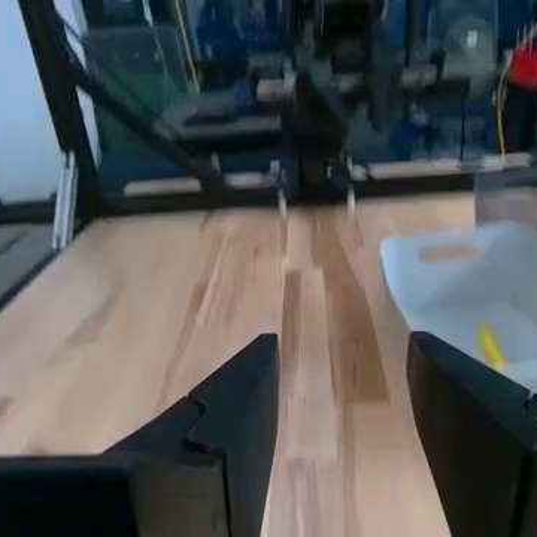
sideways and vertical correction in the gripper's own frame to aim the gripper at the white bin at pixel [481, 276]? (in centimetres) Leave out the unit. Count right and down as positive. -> (+15.8, +11.2)
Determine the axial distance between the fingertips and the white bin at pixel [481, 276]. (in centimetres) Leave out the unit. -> 33.3
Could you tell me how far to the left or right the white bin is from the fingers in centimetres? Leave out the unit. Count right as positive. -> +15.8
